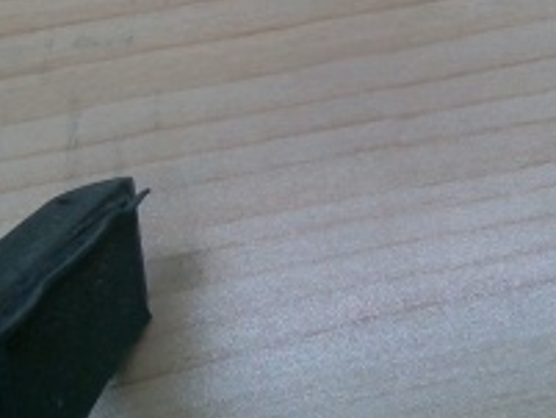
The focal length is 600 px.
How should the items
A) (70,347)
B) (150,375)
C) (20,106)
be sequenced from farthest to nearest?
1. (20,106)
2. (150,375)
3. (70,347)

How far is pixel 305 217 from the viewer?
10.9 cm

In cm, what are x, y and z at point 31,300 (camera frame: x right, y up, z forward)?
(-2.5, -0.9, 6.6)

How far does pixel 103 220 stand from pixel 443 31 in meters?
0.080

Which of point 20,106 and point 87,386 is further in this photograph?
point 20,106

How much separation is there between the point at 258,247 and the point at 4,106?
6.2 centimetres

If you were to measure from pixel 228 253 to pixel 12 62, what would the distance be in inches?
2.55

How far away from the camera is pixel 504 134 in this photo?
0.111 metres

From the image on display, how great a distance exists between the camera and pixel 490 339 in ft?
0.318

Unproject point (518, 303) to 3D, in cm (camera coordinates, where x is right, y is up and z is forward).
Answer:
(4.1, -1.6, 9.8)

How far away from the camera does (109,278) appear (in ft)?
0.267

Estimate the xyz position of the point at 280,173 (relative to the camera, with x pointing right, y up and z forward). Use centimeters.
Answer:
(0.1, 0.7, 11.3)

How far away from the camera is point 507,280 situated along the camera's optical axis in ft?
0.329

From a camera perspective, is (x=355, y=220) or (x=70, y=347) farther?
(x=355, y=220)

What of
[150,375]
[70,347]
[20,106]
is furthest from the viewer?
[20,106]

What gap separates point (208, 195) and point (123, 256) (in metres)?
0.031

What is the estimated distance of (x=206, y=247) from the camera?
4.31 inches

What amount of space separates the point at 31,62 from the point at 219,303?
0.068m

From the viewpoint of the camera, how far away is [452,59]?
119 mm

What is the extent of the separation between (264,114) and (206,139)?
1.2cm

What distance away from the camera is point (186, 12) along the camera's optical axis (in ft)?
0.431

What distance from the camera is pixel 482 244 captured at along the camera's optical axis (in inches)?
4.06

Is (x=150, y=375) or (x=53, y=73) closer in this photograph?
(x=150, y=375)
